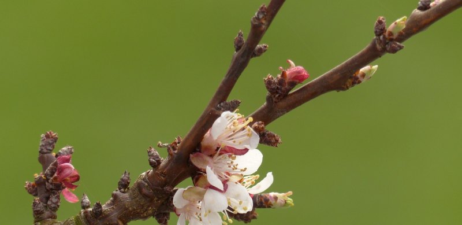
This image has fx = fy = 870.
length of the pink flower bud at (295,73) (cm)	1.0
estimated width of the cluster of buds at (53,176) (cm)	2.0
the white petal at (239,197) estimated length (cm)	1.2
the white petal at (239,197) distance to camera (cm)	30.7
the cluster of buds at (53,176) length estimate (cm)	2.9
